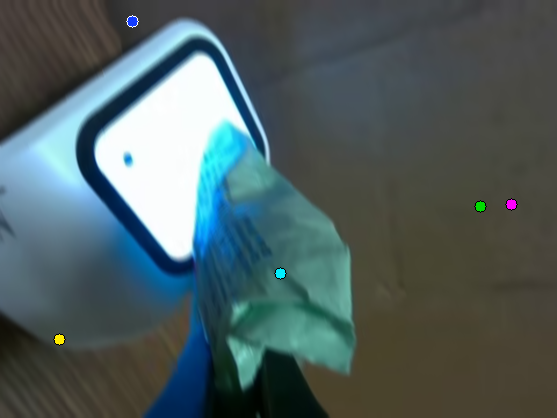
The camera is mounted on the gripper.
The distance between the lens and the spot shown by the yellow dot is 0.139 m.
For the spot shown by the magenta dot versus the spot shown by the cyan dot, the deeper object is the spot shown by the magenta dot.
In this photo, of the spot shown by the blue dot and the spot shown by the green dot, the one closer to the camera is the spot shown by the green dot.
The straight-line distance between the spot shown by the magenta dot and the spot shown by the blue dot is 0.245 m.
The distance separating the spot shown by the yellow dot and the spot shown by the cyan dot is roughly 0.112 m.
